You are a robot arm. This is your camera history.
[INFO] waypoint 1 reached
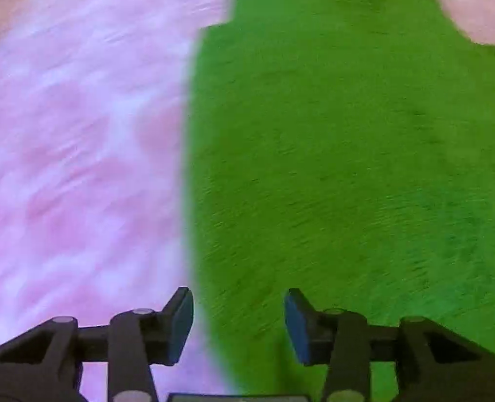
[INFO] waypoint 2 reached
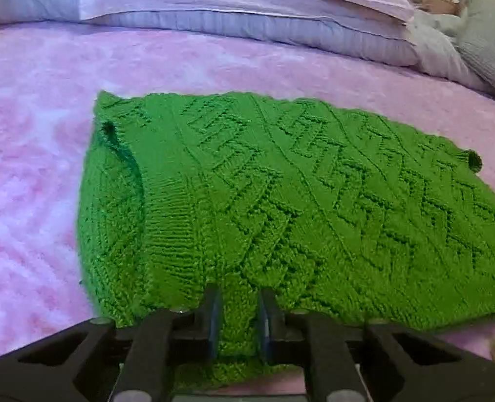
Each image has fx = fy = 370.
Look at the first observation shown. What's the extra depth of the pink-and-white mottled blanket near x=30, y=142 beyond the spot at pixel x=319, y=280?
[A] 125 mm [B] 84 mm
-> B
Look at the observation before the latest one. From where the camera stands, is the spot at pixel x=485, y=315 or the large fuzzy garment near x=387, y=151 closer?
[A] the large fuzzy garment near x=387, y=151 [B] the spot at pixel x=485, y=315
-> B
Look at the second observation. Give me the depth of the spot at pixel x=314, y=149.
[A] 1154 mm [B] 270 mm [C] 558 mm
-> B
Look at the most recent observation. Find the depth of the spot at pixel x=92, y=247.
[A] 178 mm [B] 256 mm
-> A
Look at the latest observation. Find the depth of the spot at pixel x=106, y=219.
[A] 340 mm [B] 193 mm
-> B
